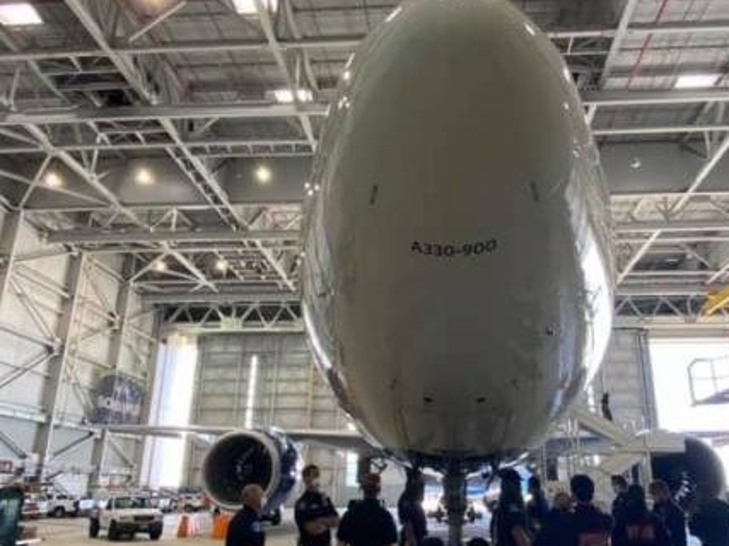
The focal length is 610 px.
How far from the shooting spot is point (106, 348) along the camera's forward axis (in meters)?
32.0

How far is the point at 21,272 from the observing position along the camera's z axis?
2623 centimetres

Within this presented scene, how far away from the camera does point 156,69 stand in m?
16.7

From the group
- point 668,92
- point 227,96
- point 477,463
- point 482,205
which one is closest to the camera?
point 482,205

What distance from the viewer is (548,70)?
10.1 ft

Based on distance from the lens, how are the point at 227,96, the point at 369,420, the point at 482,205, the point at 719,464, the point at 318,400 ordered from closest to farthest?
the point at 482,205
the point at 369,420
the point at 719,464
the point at 227,96
the point at 318,400

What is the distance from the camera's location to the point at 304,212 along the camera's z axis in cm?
406

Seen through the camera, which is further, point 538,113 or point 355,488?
point 355,488

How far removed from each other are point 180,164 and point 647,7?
13.7 meters

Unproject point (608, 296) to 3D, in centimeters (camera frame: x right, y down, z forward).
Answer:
(150, 15, 359)

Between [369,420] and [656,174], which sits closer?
[369,420]

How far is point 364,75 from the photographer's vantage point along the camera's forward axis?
3.15 metres

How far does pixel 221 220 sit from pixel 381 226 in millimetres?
24926

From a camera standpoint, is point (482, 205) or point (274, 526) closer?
point (482, 205)

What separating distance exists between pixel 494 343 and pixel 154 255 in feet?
108

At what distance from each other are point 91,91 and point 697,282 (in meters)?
27.2

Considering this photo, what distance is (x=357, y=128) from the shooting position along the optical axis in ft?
10.00

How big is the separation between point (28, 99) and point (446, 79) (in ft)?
66.9

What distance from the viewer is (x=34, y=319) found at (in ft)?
88.3

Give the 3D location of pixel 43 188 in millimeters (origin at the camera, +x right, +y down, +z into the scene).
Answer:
(-12084, -3053, 25122)

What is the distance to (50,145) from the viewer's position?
19544mm

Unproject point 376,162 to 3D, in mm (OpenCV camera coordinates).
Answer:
(75, -506, 2959)

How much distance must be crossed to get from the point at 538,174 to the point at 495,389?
4.13ft
